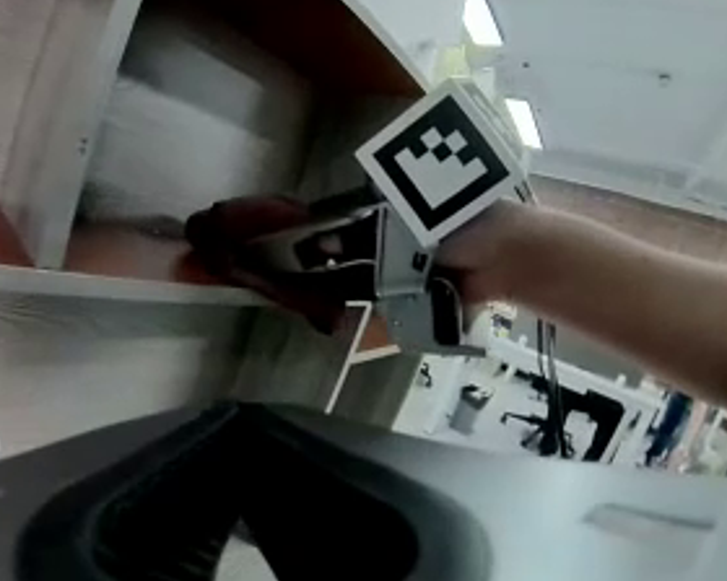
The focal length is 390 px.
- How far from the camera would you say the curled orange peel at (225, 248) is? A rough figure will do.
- There isn't a curled orange peel in this view.
- Point to an upright divider, then give the depth in centimetres.
- (86, 81), 12 cm
